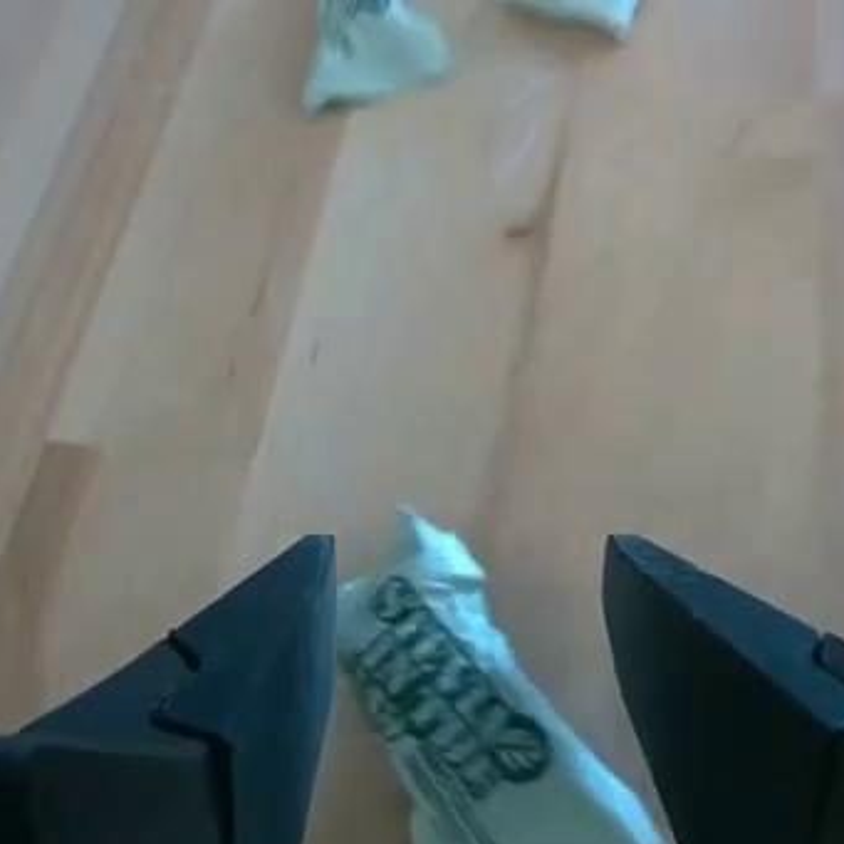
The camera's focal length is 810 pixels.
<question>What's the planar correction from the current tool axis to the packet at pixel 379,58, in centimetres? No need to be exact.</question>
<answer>2 to the left / 7 up</answer>
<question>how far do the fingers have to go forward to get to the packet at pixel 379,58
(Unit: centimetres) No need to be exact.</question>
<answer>9</answer>
